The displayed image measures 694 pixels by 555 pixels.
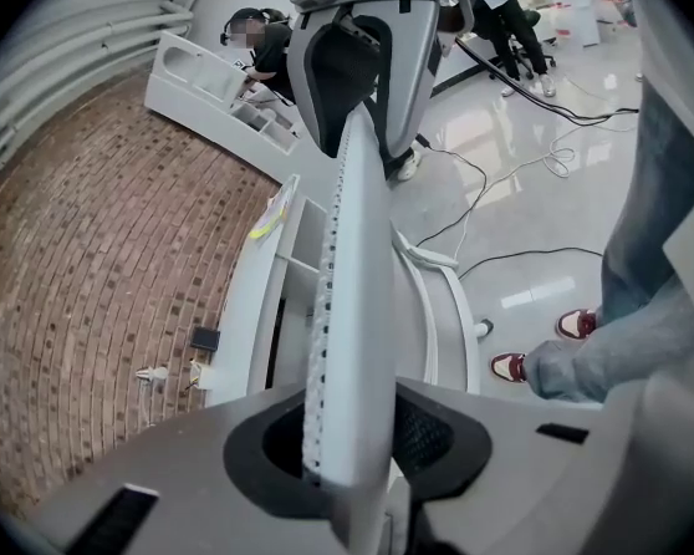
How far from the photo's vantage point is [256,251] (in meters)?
0.701

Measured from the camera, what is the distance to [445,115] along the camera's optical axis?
47.60 inches

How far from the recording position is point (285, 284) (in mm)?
836

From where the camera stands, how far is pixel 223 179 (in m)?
1.056

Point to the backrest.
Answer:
[357, 245]

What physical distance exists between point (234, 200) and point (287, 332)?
0.921m

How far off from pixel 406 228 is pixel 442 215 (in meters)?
0.237

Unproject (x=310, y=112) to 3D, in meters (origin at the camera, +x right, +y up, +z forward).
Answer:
(-0.024, 0.107, 0.098)

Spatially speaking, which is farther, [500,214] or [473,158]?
[473,158]

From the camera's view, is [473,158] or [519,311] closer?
[519,311]

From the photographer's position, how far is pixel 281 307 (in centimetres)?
106.1

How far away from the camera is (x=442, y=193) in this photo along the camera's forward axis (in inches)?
40.14

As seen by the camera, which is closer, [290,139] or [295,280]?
[295,280]

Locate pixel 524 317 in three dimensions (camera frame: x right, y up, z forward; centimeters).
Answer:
(69.1, -15.7, 55.6)

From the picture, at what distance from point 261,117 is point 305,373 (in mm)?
1785

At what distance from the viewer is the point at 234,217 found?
1070 mm

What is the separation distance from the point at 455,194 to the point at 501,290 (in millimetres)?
616

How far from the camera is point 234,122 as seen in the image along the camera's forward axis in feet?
2.914
